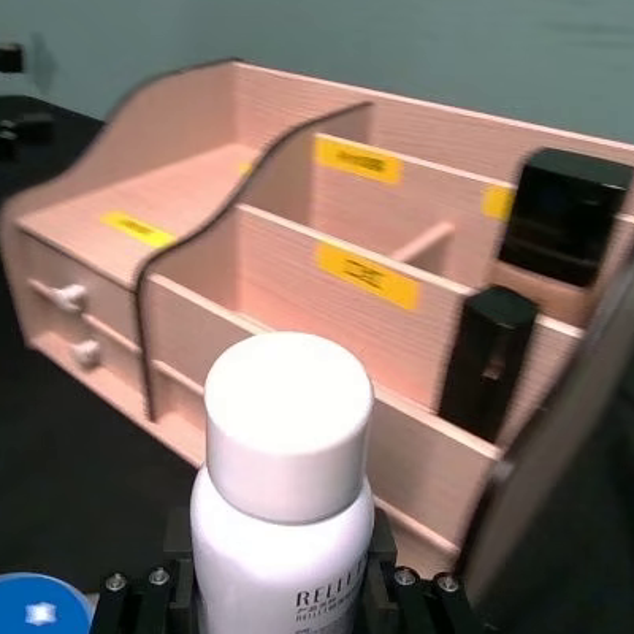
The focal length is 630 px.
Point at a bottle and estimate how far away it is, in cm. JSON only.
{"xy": [281, 493], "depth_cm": 11.8}
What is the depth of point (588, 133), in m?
0.400
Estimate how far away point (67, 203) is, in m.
0.350
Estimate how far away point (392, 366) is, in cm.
27.1
